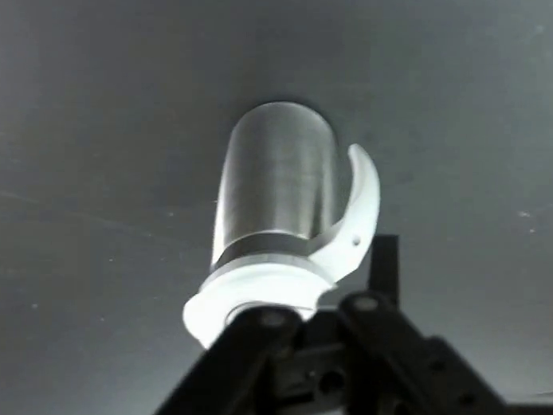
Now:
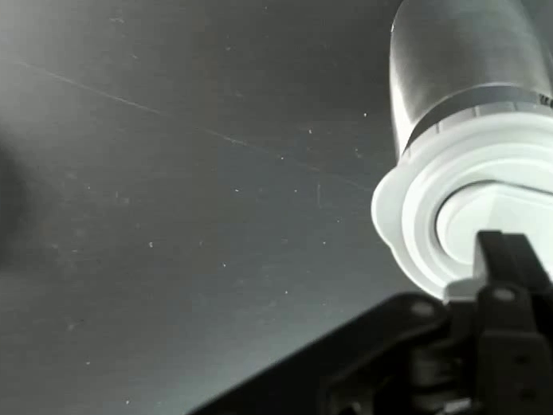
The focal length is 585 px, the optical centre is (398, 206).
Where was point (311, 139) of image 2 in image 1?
[172, 220]
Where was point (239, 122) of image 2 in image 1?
[109, 208]
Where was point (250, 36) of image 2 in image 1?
[116, 146]
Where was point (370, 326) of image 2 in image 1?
on the gripper
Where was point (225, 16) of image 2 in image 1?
[94, 131]
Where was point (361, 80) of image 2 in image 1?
[209, 177]
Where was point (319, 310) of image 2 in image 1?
[187, 351]
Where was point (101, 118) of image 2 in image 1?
out of view
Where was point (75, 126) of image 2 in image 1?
out of view
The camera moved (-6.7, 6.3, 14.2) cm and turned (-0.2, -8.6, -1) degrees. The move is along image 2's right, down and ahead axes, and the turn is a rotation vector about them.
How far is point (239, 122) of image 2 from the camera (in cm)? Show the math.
Same point in image 1: (109, 208)
Lens distortion: small
With the camera's turn undone = (109, 208) rotated by (0.2, 8.6, 1) degrees = (211, 202)
Shift in y = 202 - 122 = 80 px
Pixels from centre = 202 - 206 = -4 px
Depth = (focal length * move down - pixels from centre * move ahead) / shift = (585 * 6.3 - (-4) * 14.2) / 80 = (3685.5 - (-56.8)) / 80 = 3742.3 / 80 = 46.8 cm
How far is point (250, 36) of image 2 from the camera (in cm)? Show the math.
Same point in image 1: (116, 146)
Lens distortion: small
With the camera's turn undone = (116, 146) rotated by (0.2, 8.6, 1) degrees = (219, 144)
Shift in y = 144 - 36 = 108 px
Pixels from centre = 144 - 206 = -62 px
Depth = (focal length * move down - pixels from centre * move ahead) / shift = (585 * 6.3 - (-62) * 14.2) / 108 = (3685.5 - (-880.4)) / 108 = 4565.9 / 108 = 42.3 cm
